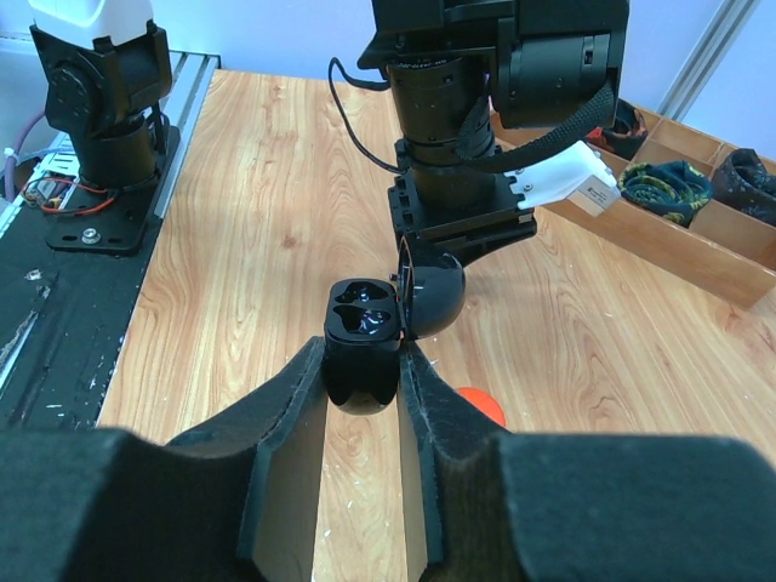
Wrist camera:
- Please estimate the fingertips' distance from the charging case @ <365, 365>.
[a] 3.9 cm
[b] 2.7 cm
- [b] 2.7 cm
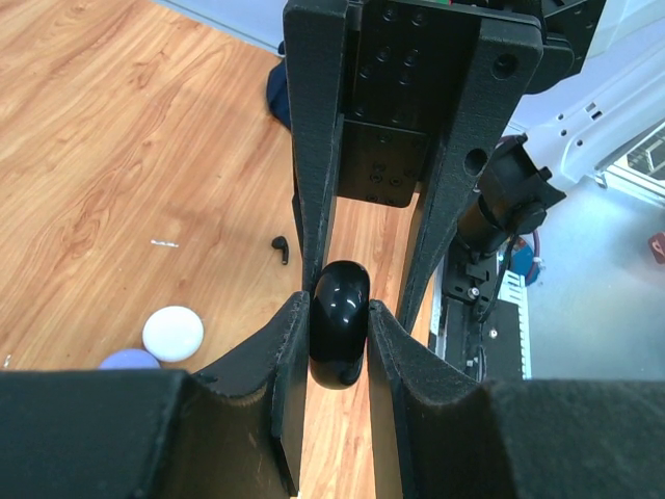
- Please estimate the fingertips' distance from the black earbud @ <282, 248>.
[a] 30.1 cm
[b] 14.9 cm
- [a] 30.1 cm
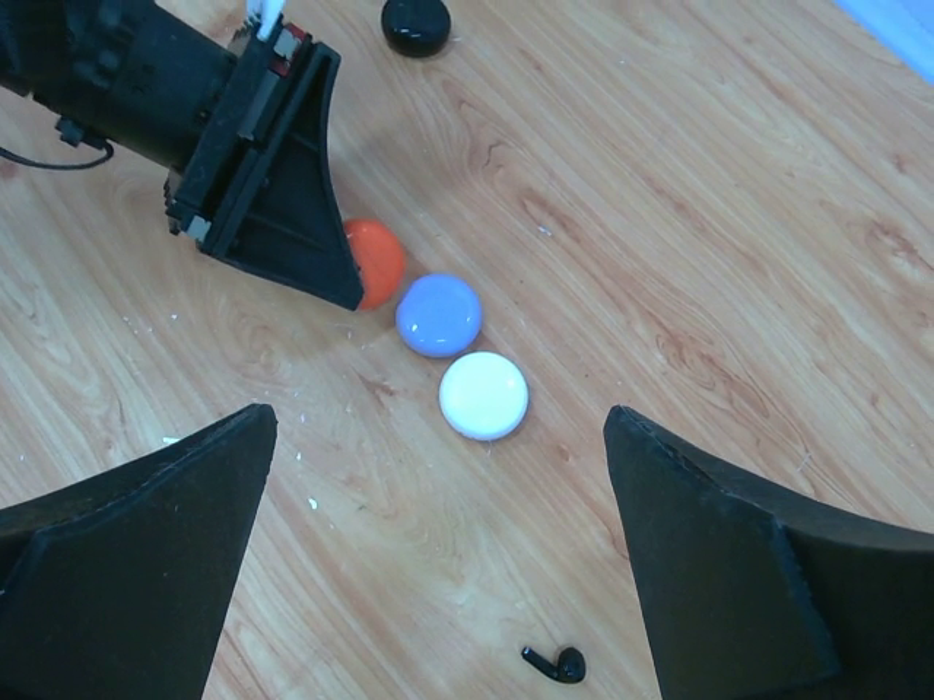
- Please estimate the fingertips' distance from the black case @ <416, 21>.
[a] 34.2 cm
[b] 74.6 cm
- [a] 34.2 cm
